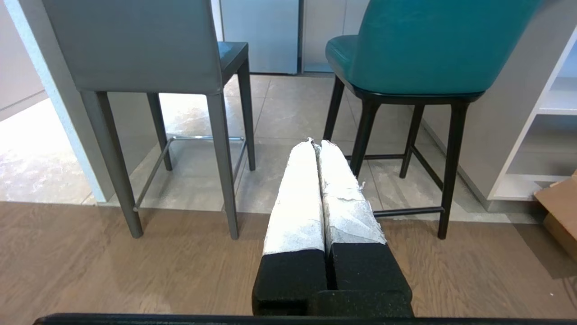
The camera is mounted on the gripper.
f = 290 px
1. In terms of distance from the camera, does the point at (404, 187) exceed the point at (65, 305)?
Yes
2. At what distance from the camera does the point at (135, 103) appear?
1.36m
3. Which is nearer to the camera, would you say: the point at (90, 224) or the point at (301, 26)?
The point at (90, 224)
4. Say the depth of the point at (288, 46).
2.44m
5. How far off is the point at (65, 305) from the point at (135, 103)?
0.88m
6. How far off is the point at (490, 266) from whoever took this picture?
0.96m
